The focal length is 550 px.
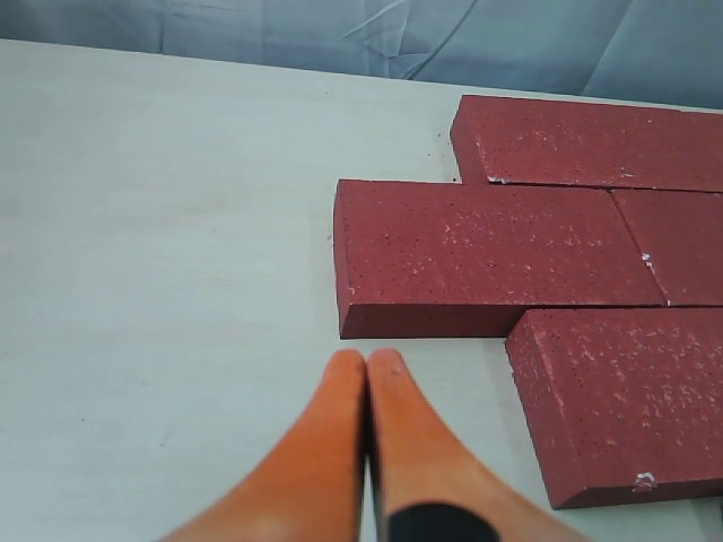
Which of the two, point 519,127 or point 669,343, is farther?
point 519,127

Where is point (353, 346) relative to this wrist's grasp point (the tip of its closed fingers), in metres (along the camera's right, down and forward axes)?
(-0.007, 0.042, 0.288)

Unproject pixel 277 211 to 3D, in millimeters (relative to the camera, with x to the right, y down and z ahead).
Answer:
(-71, -30, 477)

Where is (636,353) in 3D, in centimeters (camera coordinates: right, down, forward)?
(18.8, 7.3, 38.2)

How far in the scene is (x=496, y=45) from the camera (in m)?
0.644

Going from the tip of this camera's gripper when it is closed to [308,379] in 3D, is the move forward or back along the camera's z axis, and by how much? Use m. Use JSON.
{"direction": "forward", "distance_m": 0.266}

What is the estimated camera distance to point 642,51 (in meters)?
0.656

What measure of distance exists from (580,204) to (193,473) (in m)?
0.355

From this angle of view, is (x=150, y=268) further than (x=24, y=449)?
Yes

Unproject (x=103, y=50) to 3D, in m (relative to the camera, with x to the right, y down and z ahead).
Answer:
(-0.264, -0.202, 0.578)

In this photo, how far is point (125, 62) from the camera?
57.1 cm

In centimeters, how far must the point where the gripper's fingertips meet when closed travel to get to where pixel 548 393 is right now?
27.9

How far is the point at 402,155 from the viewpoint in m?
0.547

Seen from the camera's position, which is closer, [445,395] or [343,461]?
[343,461]

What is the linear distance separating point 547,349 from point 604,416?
5.2 cm

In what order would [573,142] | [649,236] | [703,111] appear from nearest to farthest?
1. [649,236]
2. [573,142]
3. [703,111]

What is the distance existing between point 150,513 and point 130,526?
0.47 inches

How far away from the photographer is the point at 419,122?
585 millimetres

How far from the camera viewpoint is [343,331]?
0.401 meters

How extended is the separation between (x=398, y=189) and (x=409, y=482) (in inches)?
15.19

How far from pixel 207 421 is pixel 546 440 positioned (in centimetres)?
21.9

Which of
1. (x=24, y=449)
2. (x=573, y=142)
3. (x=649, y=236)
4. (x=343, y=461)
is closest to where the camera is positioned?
(x=343, y=461)

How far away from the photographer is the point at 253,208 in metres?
0.476

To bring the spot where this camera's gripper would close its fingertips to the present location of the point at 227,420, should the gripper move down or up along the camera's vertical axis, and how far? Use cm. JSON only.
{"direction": "down", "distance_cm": 8.1}

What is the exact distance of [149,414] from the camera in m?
0.356

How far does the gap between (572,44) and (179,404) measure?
56.9 cm

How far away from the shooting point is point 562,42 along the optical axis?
64.4 cm
